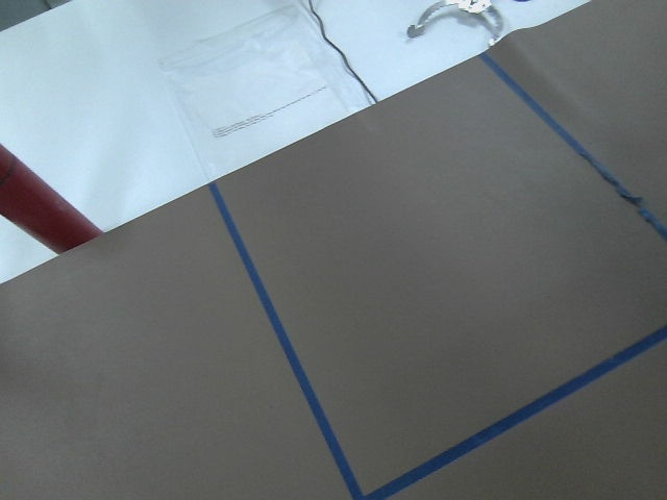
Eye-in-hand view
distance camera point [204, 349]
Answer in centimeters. 51.0
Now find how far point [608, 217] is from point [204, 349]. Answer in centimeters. 43.3
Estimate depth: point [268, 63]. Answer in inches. 31.7
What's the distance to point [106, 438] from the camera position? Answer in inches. 19.3
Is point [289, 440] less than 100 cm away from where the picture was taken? Yes
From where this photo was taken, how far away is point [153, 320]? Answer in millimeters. 537
